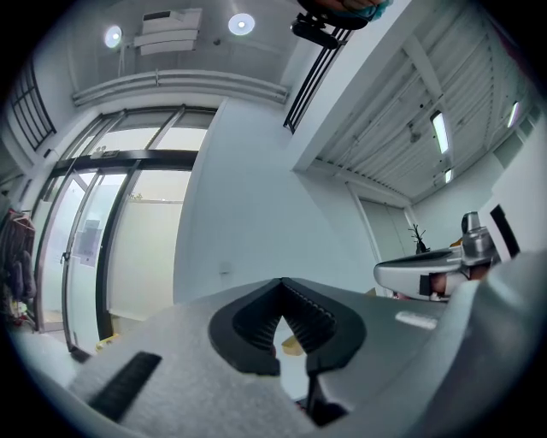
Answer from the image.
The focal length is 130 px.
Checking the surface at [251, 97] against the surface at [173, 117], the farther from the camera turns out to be the surface at [251, 97].
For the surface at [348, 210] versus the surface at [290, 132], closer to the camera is the surface at [348, 210].
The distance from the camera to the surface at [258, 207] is 1.24 m.
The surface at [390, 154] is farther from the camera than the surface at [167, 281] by 0.90 m.
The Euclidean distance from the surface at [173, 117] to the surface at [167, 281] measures 3.07 m.
